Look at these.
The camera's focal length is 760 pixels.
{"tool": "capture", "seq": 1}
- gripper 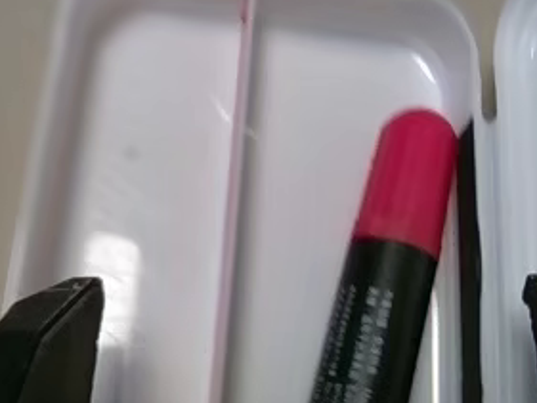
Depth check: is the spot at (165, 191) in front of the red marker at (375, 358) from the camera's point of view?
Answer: nope
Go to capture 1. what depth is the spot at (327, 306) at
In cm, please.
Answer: Roughly 15.0 centimetres.
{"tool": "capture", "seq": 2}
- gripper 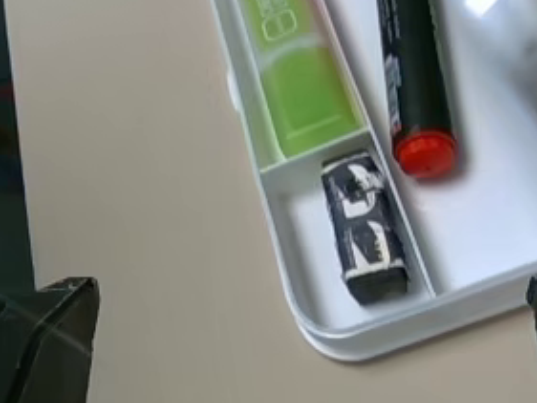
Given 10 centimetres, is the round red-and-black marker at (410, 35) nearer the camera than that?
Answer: nope
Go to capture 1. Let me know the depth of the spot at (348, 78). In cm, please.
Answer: It's about 17.2 centimetres away.
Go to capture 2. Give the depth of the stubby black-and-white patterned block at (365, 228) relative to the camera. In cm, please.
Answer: Somewhere near 21.1 centimetres.
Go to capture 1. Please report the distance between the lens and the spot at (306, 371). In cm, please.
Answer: That's 14.5 centimetres.
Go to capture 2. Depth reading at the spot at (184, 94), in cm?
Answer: Around 28.1 centimetres.
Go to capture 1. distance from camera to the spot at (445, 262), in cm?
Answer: Approximately 15.5 centimetres.
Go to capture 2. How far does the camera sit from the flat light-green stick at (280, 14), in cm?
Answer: Somewhere near 27.1 centimetres.
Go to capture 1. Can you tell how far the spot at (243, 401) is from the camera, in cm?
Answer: It's roughly 14.1 centimetres from the lens.
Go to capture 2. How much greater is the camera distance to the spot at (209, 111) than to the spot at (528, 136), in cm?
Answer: By about 5.2 centimetres.
